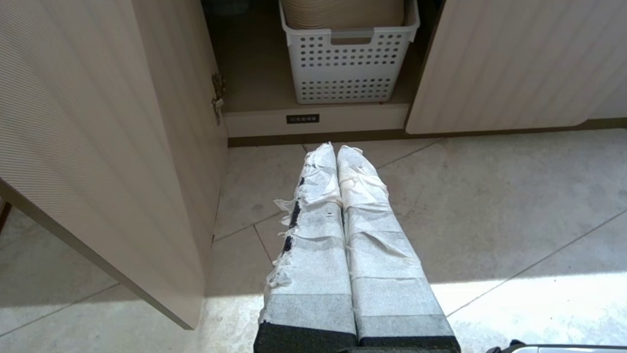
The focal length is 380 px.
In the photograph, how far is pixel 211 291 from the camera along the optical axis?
2.391 ft

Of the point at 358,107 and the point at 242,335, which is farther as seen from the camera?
the point at 358,107

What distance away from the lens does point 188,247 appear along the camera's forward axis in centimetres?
57.5

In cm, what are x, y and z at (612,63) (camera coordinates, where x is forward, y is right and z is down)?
(73.8, 56.6, -21.5)

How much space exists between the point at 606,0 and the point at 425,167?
0.43 meters

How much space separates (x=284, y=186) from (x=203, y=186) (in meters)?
0.24

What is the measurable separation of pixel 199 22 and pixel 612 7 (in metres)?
0.69

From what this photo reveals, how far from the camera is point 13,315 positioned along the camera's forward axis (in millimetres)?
692

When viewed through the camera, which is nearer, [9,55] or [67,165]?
[9,55]

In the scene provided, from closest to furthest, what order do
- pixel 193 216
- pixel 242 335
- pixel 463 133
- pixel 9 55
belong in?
1. pixel 9 55
2. pixel 193 216
3. pixel 242 335
4. pixel 463 133

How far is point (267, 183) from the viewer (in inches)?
33.99

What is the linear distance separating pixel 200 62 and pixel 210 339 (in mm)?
490

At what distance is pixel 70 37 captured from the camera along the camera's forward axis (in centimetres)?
28.8

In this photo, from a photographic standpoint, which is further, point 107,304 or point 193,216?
point 107,304

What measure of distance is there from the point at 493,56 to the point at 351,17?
270 millimetres

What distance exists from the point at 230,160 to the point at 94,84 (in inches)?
22.86

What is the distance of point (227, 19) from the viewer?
1.07 meters

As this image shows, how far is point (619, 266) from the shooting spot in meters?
0.76

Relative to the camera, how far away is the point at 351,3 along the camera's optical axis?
707 mm

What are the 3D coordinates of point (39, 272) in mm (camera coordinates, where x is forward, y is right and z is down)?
(737, -549, 191)

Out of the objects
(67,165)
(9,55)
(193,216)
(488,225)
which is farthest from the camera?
(488,225)

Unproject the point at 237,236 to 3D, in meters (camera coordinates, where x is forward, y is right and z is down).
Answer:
(0.792, -0.160, 0.126)

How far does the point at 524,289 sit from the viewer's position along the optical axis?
73.3 centimetres
